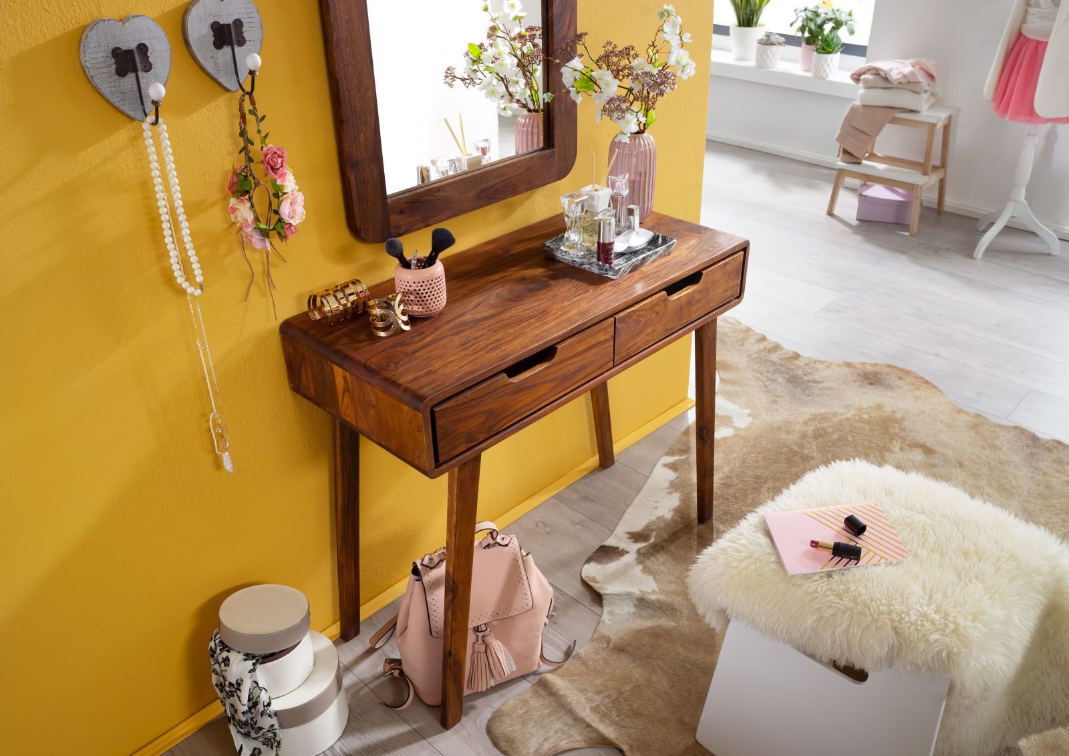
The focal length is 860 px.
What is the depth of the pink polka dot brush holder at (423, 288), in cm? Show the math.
Endpoints: (420, 268), (420, 317)
True size ≈ 9.0 cm
Size in pixels = 317 - 268 = 49 px
Depth = focal length * true size / size in pixels = 860 * 9.0 / 49 = 158.0 cm
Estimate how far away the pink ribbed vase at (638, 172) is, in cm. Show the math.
Endpoints: (642, 133), (642, 220)
True size ≈ 19.2 cm
Size in pixels = 220 - 133 = 87 px
Depth = focal length * true size / size in pixels = 860 * 19.2 / 87 = 189.8 cm
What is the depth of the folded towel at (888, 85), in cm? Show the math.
Endpoints: (860, 80), (933, 87)
True size ≈ 33.4 cm
Size in pixels = sqrt((933 - 860)^2 + (87 - 80)^2) = 73 px
Depth = focal length * true size / size in pixels = 860 * 33.4 / 73 = 393.5 cm
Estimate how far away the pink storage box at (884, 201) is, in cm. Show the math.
Endpoints: (857, 205), (912, 205)
True size ≈ 26.0 cm
Size in pixels = 912 - 857 = 55 px
Depth = focal length * true size / size in pixels = 860 * 26.0 / 55 = 406.5 cm
